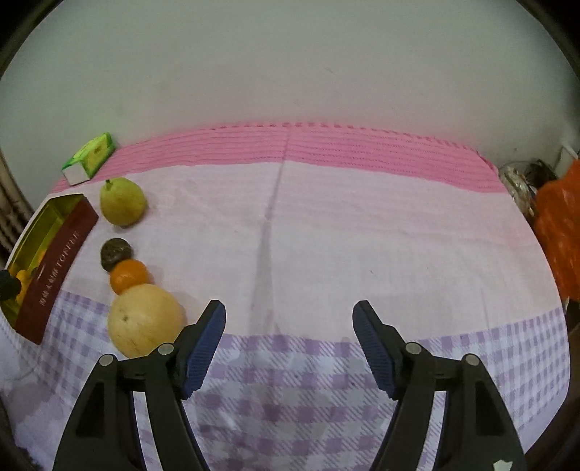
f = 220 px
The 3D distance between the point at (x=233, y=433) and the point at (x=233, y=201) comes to 9.5 in.
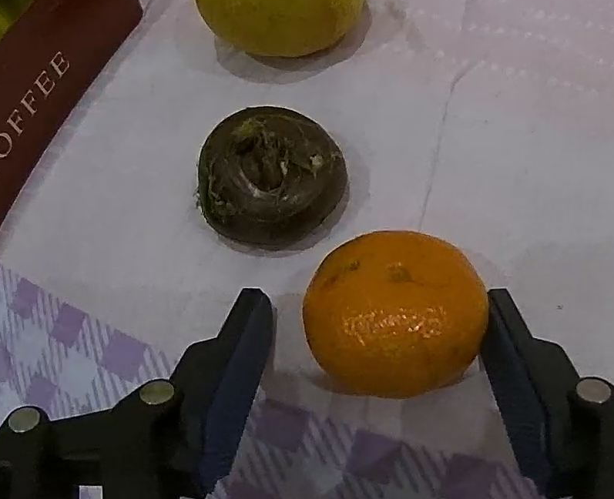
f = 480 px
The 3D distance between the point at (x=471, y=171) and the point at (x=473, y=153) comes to 0.3 in.
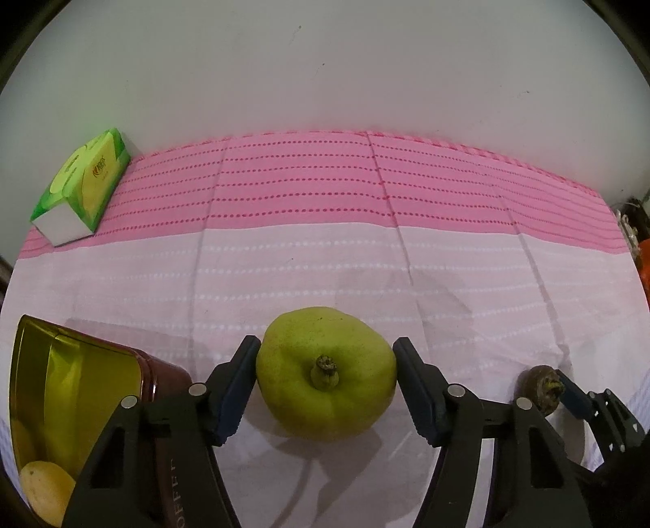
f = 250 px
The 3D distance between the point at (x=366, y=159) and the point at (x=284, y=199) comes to 3.9 in.
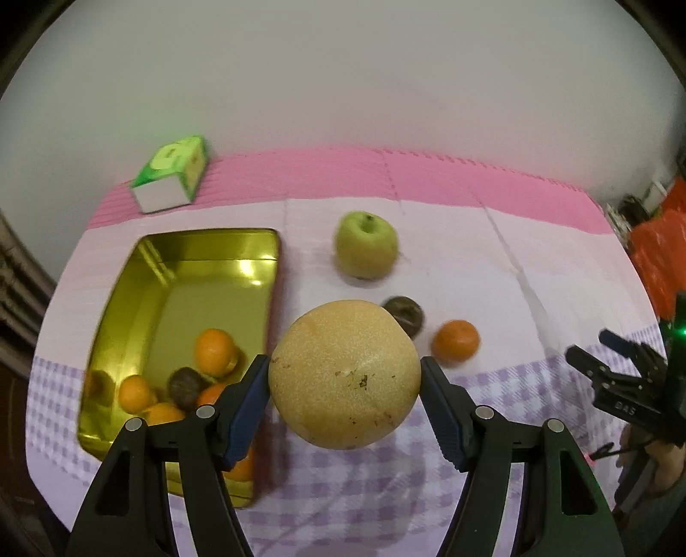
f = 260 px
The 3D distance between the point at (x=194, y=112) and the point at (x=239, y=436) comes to 18.6 in.
